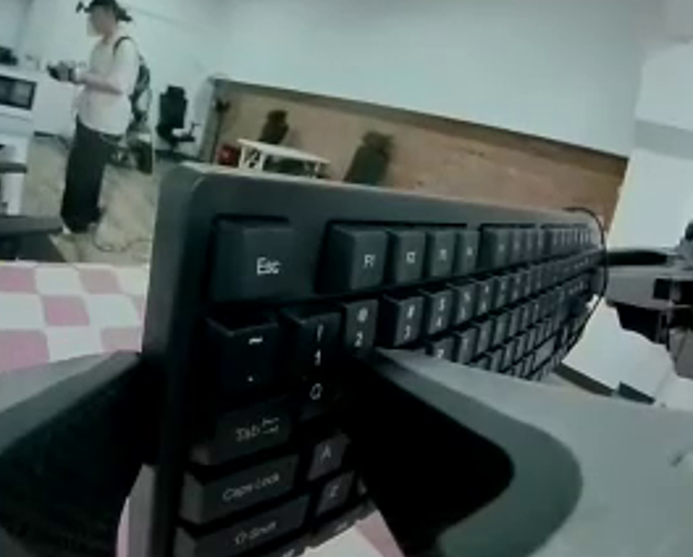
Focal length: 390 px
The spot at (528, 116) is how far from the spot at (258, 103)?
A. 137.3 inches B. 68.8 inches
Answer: A.
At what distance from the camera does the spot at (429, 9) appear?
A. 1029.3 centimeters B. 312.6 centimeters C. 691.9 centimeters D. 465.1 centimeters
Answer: B.
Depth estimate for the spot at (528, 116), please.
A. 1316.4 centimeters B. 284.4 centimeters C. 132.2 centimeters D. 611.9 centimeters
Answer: B.
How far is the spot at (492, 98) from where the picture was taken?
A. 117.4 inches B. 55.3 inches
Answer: A.
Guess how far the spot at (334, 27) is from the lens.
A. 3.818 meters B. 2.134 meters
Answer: A.
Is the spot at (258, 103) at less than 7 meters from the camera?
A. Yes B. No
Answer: A.
